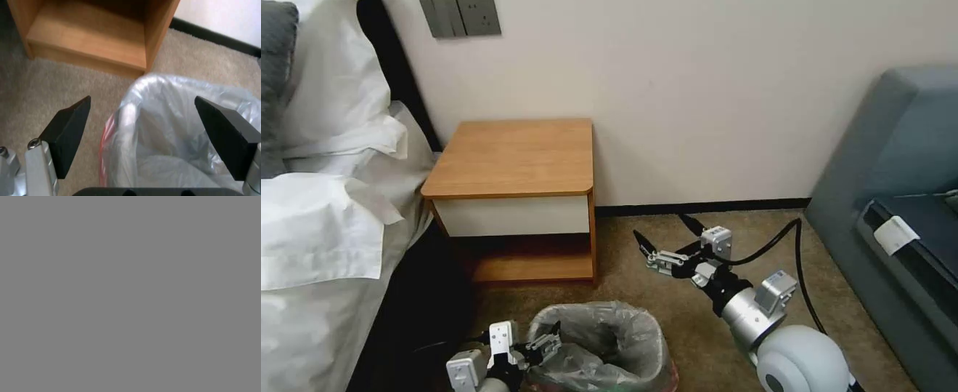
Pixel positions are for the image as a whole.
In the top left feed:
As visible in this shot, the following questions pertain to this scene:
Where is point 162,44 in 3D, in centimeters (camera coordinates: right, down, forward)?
(15.8, -19.5, 64.7)

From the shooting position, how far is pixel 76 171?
0.36 m

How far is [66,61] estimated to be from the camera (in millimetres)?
459

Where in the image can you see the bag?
(174, 130)

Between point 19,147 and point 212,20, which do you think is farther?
point 212,20

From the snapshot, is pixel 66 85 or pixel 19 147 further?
pixel 66 85

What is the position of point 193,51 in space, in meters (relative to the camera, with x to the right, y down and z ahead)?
(0.324, -0.183, 0.679)

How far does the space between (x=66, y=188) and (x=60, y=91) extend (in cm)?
21.7

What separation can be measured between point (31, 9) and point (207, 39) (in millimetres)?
779

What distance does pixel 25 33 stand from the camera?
386mm

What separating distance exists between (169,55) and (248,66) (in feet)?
1.65

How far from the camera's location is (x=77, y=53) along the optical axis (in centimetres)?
43.0

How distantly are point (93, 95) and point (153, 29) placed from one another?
0.26 m

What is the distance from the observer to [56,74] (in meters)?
0.44

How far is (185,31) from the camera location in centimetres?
69.3

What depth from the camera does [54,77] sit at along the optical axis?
434 mm

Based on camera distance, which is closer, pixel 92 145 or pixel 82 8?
pixel 92 145

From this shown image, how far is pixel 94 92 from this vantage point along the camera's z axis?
456 millimetres
